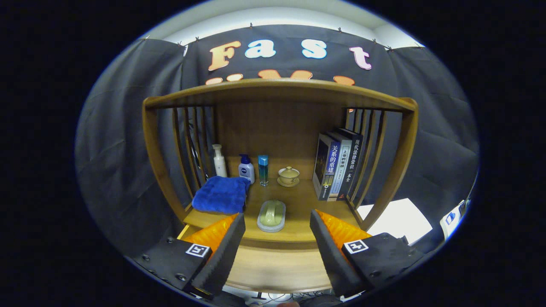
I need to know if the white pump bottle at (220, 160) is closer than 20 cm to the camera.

nope

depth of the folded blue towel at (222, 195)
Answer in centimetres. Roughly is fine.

about 42 cm

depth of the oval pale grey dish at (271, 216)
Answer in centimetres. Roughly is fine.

about 35 cm

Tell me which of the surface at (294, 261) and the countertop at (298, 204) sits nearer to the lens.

the surface at (294, 261)

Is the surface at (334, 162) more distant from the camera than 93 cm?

nope

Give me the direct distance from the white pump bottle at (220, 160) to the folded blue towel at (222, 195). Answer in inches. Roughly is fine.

about 8 in

